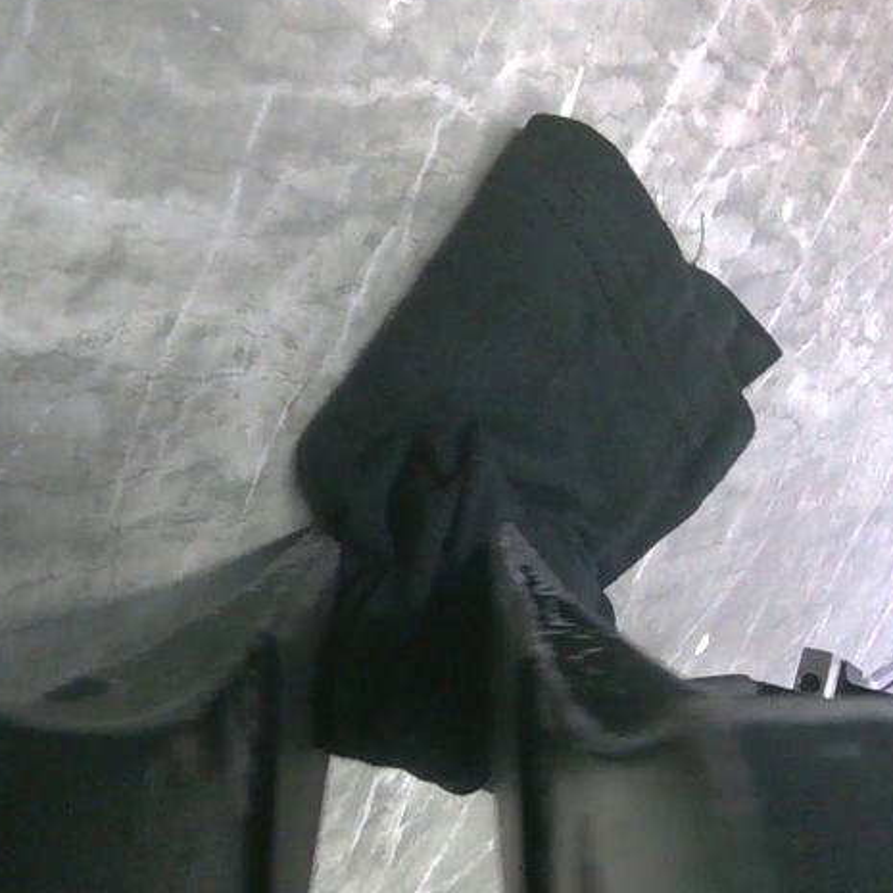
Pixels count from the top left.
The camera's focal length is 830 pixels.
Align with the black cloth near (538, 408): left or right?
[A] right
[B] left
A
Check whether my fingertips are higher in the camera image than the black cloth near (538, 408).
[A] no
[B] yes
A
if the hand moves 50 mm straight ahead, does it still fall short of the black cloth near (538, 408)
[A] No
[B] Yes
A
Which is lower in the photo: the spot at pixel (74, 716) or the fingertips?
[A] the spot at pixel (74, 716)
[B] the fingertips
A
